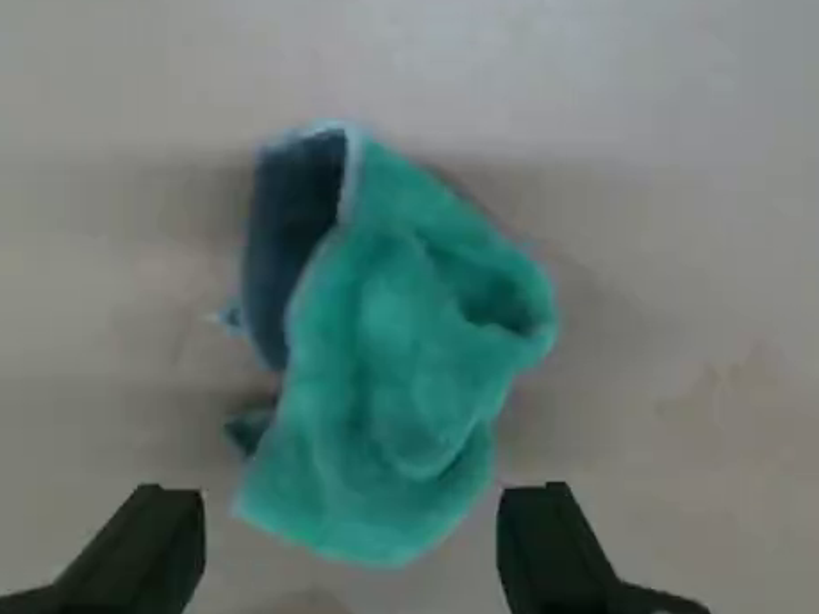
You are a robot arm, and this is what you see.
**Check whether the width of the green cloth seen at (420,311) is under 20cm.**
yes

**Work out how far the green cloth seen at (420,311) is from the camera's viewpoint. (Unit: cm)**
approximately 19.8cm

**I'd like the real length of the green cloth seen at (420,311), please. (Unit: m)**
approximately 0.121m

